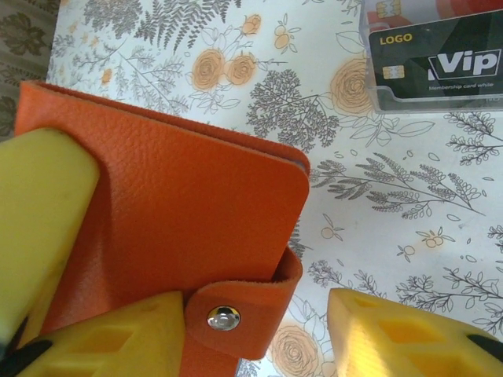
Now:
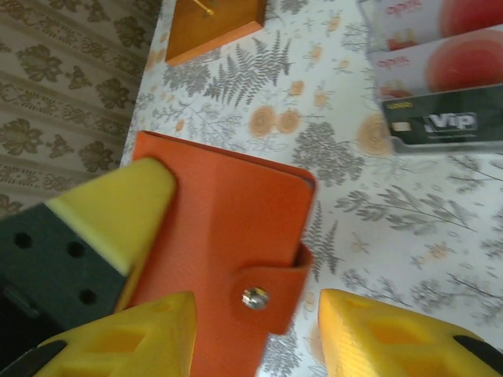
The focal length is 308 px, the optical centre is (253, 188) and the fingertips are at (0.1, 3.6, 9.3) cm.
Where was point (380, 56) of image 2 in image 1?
out of view
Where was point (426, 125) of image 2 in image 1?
[428, 69]
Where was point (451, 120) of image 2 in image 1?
[465, 62]
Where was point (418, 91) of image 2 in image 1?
[423, 16]
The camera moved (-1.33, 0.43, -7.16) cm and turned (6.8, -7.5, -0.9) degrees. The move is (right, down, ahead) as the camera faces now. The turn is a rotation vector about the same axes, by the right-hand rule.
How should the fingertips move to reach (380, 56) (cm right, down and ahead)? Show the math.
Match in image 1: out of view, so can't triangulate
Estimated depth ≈ 21.4 cm
Right of the camera = (x − centre x) × depth / focal length = (380 − 253) × 21.4 / 308 = 8.8 cm
Down from the camera = (y − centre y) × depth / focal length = (56 − 188) × 21.4 / 308 = -9.2 cm
From the fingertips = (right, down, depth) − fingertips = (8.8, -9.2, 21.4) − (0.1, 3.6, 9.3) = (8.7, -12.8, 12.1) cm
Is that point where the fingertips would close? no
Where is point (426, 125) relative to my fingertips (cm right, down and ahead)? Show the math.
Match in image 1: (428, 69)
Lens distortion: small
Without the rotation = (428, 69) rotated by (-6.8, 7.5, 0.9) degrees = (479, 104)
Parallax in x = 479 − 426 = 53 px
Pixels from centre = 479 − 253 = 226 px
Depth = (focal length × move right − pixels from centre × move ahead) / parallax = (308 × (-1.33) − 226 × (-7.16)) / 53 = (-409.64 − (-1618.16)) / 53 = 1208.52 / 53 = 22.8 cm
Right of the camera = (x − centre x) × depth / focal length = (426 − 253) × 22.8 / 308 = 12.8 cm
Down from the camera = (y − centre y) × depth / focal length = (125 − 188) × 22.8 / 308 = -4.7 cm
From the fingertips = (right, down, depth) − fingertips = (12.8, -4.7, 22.8) − (0.1, 3.6, 9.3) = (12.7, -8.3, 13.5) cm
Is that point where the fingertips would close? no
